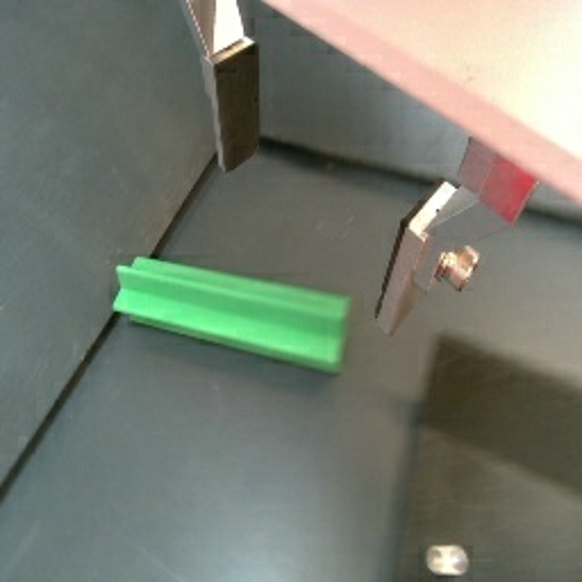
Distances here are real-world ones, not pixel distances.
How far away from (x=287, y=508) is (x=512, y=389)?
122mm

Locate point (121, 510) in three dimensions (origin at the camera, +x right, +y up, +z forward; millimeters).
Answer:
(-90, -90, 196)

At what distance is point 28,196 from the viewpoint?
0.23 meters

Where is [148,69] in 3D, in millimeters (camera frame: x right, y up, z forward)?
(-110, 137, 287)

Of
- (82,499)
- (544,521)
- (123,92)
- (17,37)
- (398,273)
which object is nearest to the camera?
(398,273)

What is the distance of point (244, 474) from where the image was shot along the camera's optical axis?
0.20 metres

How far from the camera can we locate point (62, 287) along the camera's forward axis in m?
0.23

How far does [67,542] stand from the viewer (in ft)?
0.63

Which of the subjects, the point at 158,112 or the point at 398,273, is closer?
the point at 398,273

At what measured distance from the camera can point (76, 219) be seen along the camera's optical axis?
0.24 m

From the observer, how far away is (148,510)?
0.637ft

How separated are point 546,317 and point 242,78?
8.36 inches

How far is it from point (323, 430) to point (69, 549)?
0.15 meters

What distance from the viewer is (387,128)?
0.28 m

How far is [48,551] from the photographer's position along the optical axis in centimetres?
19.0

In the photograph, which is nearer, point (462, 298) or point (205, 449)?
point (205, 449)

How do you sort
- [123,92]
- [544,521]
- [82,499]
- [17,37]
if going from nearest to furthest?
1. [544,521]
2. [82,499]
3. [17,37]
4. [123,92]

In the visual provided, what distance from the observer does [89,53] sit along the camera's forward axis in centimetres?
25.9

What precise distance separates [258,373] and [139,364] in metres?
0.08

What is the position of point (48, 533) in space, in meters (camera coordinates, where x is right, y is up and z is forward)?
(-0.130, -0.099, 0.194)

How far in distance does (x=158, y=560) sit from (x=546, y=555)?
18.6cm

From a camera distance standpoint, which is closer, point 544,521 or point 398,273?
point 398,273

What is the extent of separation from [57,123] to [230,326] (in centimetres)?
16.1
